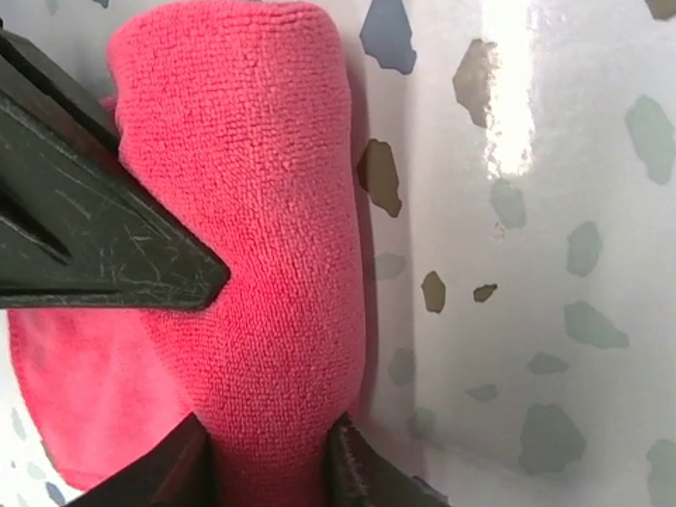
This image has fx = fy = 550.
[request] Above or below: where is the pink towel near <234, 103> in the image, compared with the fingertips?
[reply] Above.
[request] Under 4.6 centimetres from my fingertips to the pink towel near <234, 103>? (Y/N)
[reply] N.
